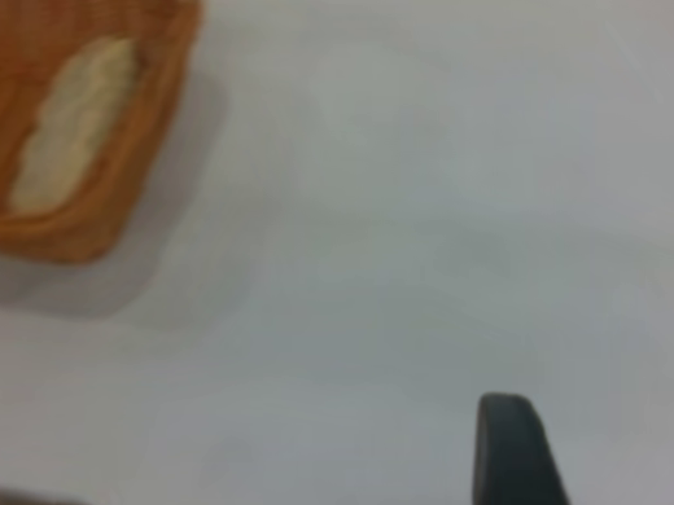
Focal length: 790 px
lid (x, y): no lid visible
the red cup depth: not in this picture
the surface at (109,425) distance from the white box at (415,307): white box not found
